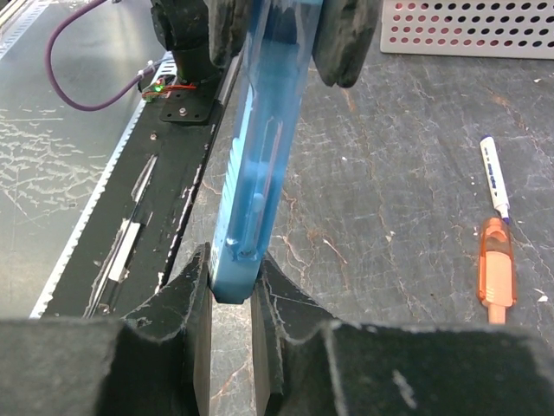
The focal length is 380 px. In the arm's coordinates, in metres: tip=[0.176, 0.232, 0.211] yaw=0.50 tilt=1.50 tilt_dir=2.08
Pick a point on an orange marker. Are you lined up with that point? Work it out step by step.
Orange marker: at (497, 282)
Where the gripper would land if it went straight down: (269, 367)
Error right in the picture ≈ 0.195 m
Error up in the picture ≈ 0.056 m
Picture right, in the arm's axes = (cos(yaw), sin(yaw)) = (cos(0.50), sin(0.50)) = (0.878, 0.479)
Picture up, in the arm's axes = (-sin(yaw), cos(yaw)) = (-0.479, 0.878)
Move = error right * picture right + error up * picture up = 0.195 * (0.878, 0.479) + 0.056 * (-0.479, 0.878) = (0.144, 0.143) m
Target = tip + move = (0.176, 0.232) + (0.144, 0.143) = (0.320, 0.375) m
Distance to move = sqrt(0.144^2 + 0.143^2) = 0.203 m
Lined up (within 0.02 m)? 0.203 >= 0.02, so no
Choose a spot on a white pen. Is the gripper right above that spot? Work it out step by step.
White pen: at (494, 178)
Where the gripper would land if it went straight down: (269, 367)
Error right in the picture ≈ 0.234 m
Error up in the picture ≈ 0.166 m
Picture right, in the arm's axes = (cos(yaw), sin(yaw)) = (cos(0.50), sin(0.50)) = (0.878, 0.479)
Picture up, in the arm's axes = (-sin(yaw), cos(yaw)) = (-0.479, 0.878)
Move = error right * picture right + error up * picture up = 0.234 * (0.878, 0.479) + 0.166 * (-0.479, 0.878) = (0.126, 0.258) m
Target = tip + move = (0.176, 0.232) + (0.126, 0.258) = (0.302, 0.490) m
Distance to move = sqrt(0.126^2 + 0.258^2) = 0.287 m
Lined up (within 0.02 m)? 0.287 >= 0.02, so no
